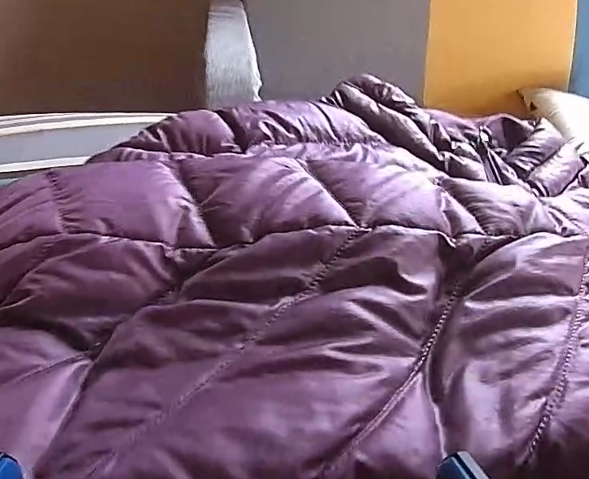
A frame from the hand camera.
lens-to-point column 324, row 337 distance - 0.133 m
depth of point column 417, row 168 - 0.256 m
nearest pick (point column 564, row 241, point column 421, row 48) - point column 564, row 241
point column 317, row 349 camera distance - 0.129 m
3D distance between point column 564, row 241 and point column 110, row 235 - 0.169 m
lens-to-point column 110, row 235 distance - 0.159 m
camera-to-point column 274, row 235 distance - 0.157 m
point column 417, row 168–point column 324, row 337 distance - 0.150 m
